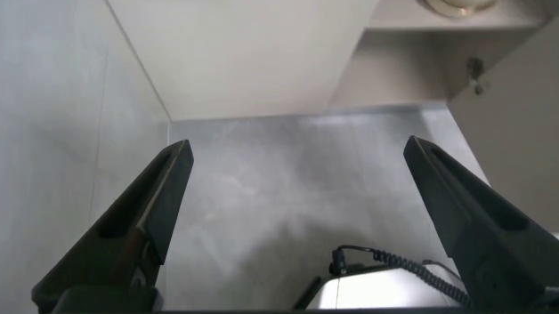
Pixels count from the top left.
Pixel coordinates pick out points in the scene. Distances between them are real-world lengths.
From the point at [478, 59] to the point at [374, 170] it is 388 mm.
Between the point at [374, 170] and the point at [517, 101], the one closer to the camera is the point at [517, 101].
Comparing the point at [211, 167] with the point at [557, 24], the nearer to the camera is the point at [557, 24].
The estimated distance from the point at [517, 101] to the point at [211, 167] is 765 mm.
